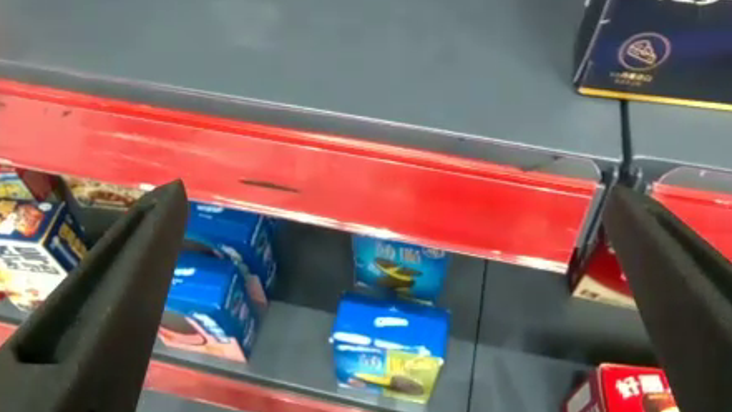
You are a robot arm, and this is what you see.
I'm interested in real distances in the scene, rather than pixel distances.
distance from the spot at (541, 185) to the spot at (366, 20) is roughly 4 inches
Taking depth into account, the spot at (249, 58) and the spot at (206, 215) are 12 inches apart.
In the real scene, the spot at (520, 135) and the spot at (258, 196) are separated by 4 inches, point to point.
